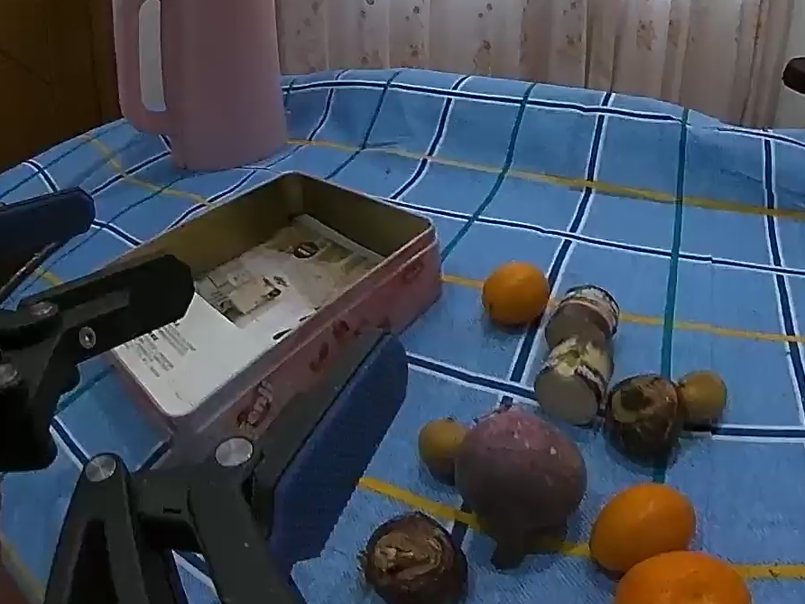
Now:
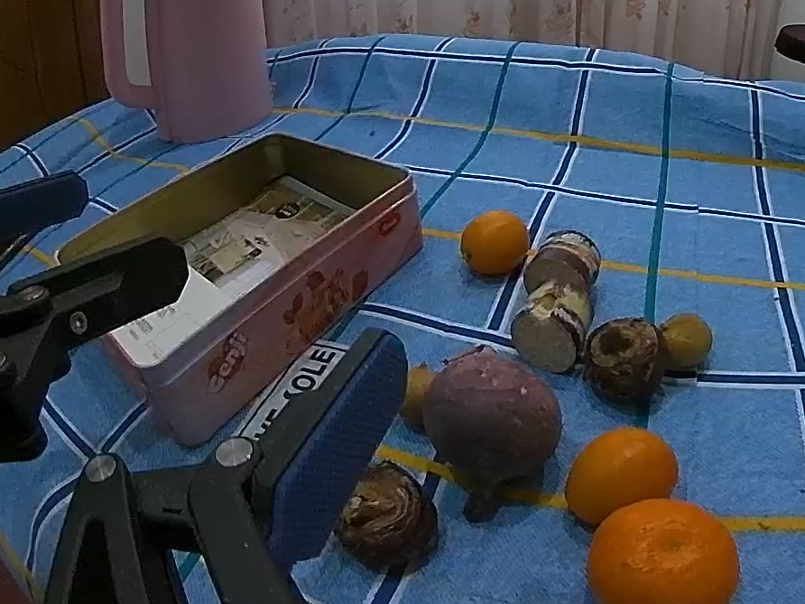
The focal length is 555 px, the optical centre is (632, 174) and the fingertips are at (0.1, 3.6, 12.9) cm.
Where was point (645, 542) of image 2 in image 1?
[669, 592]
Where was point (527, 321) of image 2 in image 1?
[551, 378]
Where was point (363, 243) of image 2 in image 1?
[387, 292]
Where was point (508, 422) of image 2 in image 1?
[539, 479]
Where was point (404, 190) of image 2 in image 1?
[427, 240]
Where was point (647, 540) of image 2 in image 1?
[671, 590]
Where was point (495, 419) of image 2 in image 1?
[526, 476]
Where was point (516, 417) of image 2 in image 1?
[547, 475]
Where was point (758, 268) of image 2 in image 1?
[770, 322]
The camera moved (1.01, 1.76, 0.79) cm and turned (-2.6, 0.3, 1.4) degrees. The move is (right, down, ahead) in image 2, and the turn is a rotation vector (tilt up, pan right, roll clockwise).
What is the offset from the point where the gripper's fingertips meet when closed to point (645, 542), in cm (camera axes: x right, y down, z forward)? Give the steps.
Match in image 1: (669, 592)
Lens distortion: too large to triangulate
Depth by eye ≈ 13.7 cm
Right of the camera ≈ 0.4 cm
Down from the camera ≈ 10.8 cm
Offset = (right, down, depth) - fingertips = (0.4, 10.8, 13.7) - (0.1, 3.6, 12.9) = (0.3, 7.2, 0.8) cm
Between the fingers? no
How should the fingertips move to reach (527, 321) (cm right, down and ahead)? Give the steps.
Match in image 1: (551, 378)
Lens distortion: too large to triangulate
Depth by eye ≈ 23.6 cm
Right of the camera ≈ -4.6 cm
Down from the camera ≈ 6.5 cm
Offset = (right, down, depth) - fingertips = (-4.6, 6.5, 23.6) - (0.1, 3.6, 12.9) = (-4.7, 2.9, 10.7) cm
Between the fingers? no
